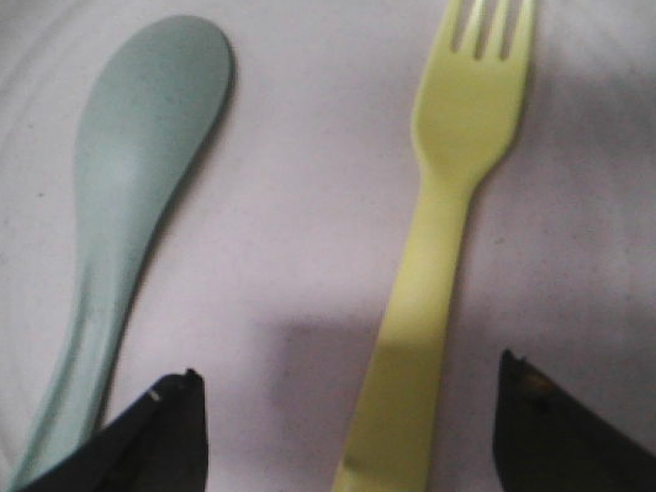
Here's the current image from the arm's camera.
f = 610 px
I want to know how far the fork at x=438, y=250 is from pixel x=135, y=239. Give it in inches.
3.0 in
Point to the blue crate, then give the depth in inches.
not visible
